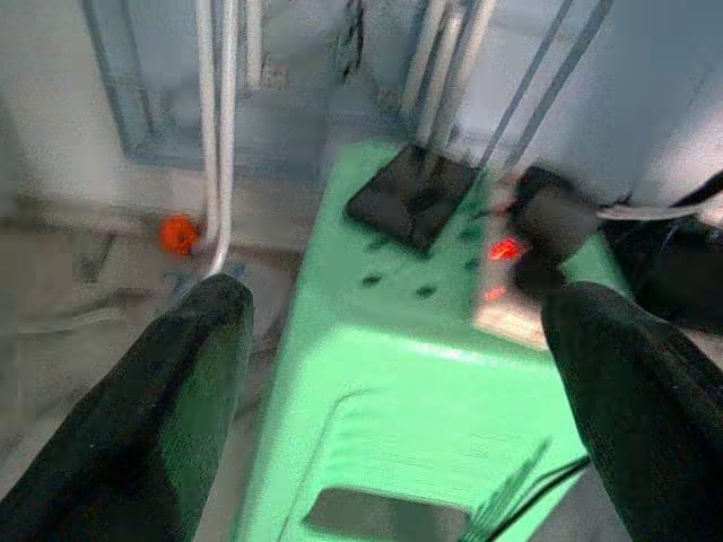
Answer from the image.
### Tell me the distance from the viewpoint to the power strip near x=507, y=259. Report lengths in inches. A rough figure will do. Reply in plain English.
In camera coordinates, the power strip near x=507, y=259 has a depth of 13 in.

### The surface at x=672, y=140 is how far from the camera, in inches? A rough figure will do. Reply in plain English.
Along the camera's viewing axis, the surface at x=672, y=140 is 35 in out.

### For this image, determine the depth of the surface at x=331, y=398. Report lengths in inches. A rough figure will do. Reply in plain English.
Seen from the camera, the surface at x=331, y=398 lies at a depth of 13 in.

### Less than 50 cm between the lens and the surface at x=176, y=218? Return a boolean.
false

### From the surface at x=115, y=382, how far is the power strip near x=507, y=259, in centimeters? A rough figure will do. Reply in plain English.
distance from the surface at x=115, y=382 to the power strip near x=507, y=259 is roughly 30 cm

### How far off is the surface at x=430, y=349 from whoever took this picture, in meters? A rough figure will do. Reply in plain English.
The depth of the surface at x=430, y=349 is 0.29 m.

